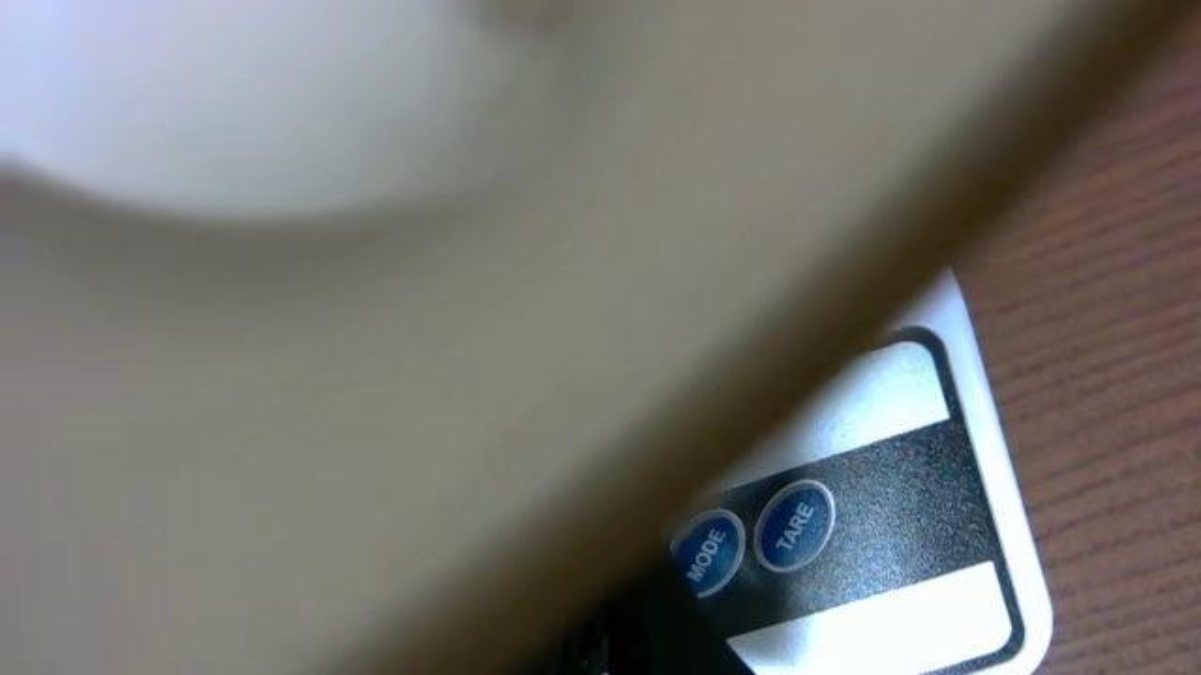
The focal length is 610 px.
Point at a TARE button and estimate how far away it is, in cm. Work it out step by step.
Pixel: (794, 527)
Edge pixels: (772, 571), (817, 482)
Size in pixels = √((817 − 772)² + (571 − 482)²) = 100 px
Actual size ≈ 1.6 cm
Distance from the camera = focal length × actual size / size in pixels = 610 × 1.6 / 100 = 9.8 cm
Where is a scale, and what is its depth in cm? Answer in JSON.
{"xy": [856, 561], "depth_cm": 9.3}
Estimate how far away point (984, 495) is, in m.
0.092
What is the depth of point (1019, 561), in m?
0.093
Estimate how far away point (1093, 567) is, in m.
0.106
